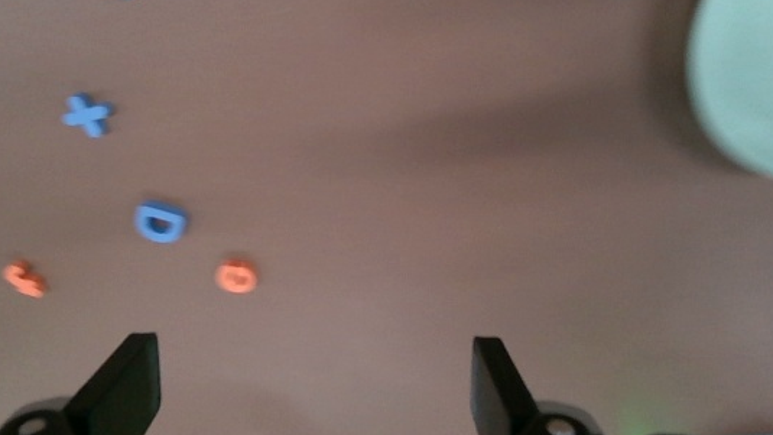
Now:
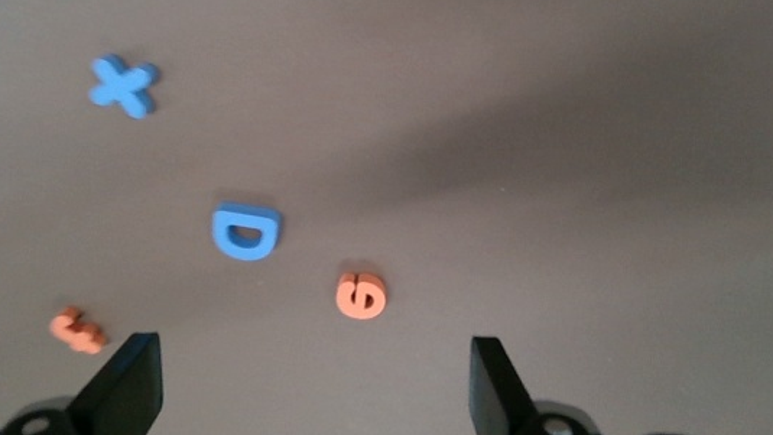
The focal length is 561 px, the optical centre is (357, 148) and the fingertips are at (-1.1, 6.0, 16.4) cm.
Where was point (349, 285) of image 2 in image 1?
[230, 268]
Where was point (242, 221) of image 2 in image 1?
[158, 215]
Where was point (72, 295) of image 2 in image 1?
[25, 252]
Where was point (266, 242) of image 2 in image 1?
[174, 231]
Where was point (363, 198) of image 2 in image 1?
[252, 209]
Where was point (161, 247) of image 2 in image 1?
[96, 226]
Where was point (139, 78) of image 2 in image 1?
[100, 111]
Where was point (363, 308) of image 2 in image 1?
[238, 285]
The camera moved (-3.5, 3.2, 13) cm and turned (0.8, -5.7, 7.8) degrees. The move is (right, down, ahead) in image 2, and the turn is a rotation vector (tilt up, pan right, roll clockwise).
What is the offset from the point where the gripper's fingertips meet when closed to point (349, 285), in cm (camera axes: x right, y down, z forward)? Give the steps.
Same point in image 1: (230, 268)
Lens distortion: small
Without the rotation = (230, 268) rotated by (-0.8, 5.7, -7.8) degrees = (305, 286)
Shift in x = 305 - 349 = -44 px
Pixels from centre = 305 - 357 = -52 px
Depth = (focal length * move right - pixels from centre * move ahead) / shift = (561 * (-3.5) - (-52) * 13) / (-44) = (-1963.5 - (-676)) / (-44) = -1287.5 / (-44) = 29.3 cm
Right of the camera = (x - centre x) * depth / focal length = (349 - 357) * 29.3 / 561 = -0.4 cm
Down from the camera = (y - centre y) * depth / focal length = (285 - 148) * 29.3 / 561 = 7.2 cm
From the fingertips = (right, down, depth) - fingertips = (-0.4, 7.2, 29.3) - (-1.1, 6.0, 16.4) = (0.7, 1.2, 12.9) cm
Would the fingertips close on that exact spot? no
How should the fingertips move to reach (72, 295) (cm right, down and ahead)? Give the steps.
Same point in image 1: (25, 252)
Lens distortion: small
Without the rotation = (25, 252) rotated by (-0.8, 5.7, -7.8) degrees = (112, 293)
Shift in x = 112 - 72 = 40 px
Pixels from centre = 112 - 357 = -245 px
Depth = (focal length * move right - pixels from centre * move ahead) / shift = (561 * (-3.5) - (-245) * 13) / 40 = (-1963.5 - (-3185)) / 40 = 1221.5 / 40 = 30.5 cm
Right of the camera ~ -15.6 cm
Down from the camera ~ 8.1 cm
From the fingertips = (right, down, depth) - fingertips = (-15.6, 8.1, 30.5) - (-1.1, 6.0, 16.4) = (-14.5, 2.1, 14.1) cm
Would the fingertips close on that exact spot? no
